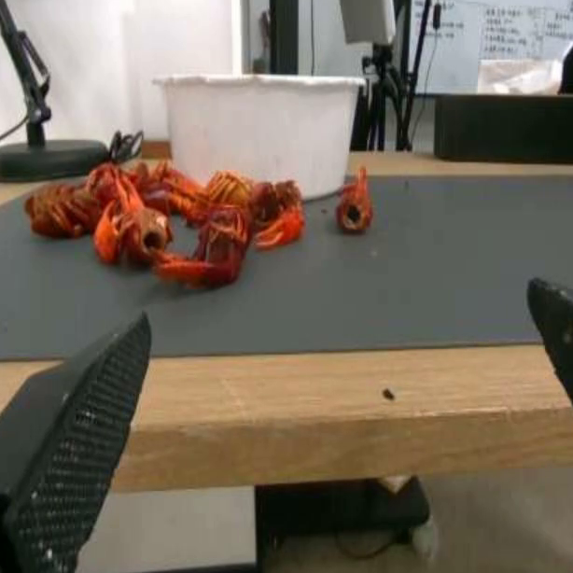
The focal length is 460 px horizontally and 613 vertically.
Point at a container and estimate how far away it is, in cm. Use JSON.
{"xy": [269, 128], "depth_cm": 41.3}
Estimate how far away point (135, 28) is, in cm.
71.1
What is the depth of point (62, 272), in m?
0.291
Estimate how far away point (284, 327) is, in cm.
22.9
